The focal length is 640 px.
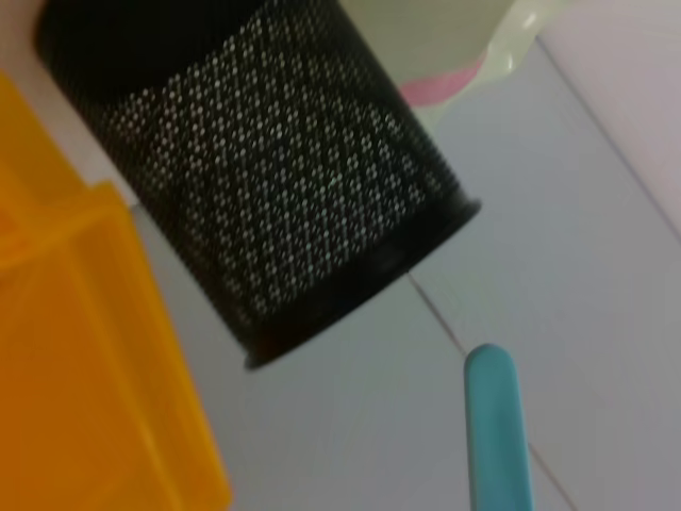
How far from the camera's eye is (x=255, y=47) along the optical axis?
0.568 feet

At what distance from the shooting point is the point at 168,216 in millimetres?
181

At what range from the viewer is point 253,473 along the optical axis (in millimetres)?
382

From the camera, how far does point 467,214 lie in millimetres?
179

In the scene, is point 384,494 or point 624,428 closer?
point 384,494

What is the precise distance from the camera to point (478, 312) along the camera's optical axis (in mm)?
544

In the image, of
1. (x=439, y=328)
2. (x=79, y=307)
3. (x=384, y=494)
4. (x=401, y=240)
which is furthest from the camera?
(x=439, y=328)

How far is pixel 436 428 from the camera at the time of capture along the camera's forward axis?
0.473 meters

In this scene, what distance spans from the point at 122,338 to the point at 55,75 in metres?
0.089

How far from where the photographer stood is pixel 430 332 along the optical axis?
504 millimetres

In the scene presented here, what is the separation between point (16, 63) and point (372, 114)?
9.5cm

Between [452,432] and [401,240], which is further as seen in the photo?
[452,432]

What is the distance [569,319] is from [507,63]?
28.6cm

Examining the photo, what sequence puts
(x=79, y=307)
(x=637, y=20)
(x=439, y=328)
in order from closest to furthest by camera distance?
(x=79, y=307)
(x=439, y=328)
(x=637, y=20)

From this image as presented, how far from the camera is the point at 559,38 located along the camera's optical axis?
2.539 feet

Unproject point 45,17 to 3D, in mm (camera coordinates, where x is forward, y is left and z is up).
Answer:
(163, 76, 60)

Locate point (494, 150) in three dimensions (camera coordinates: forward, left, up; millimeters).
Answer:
(642, -146, 106)

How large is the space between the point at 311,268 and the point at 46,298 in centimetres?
6.7

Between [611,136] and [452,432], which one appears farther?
[611,136]

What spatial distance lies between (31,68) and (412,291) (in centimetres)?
36.7

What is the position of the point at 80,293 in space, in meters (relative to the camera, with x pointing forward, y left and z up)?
(0.123, 0.051, -0.007)

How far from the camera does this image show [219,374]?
1.291 ft

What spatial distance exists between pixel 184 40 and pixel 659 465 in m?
0.599
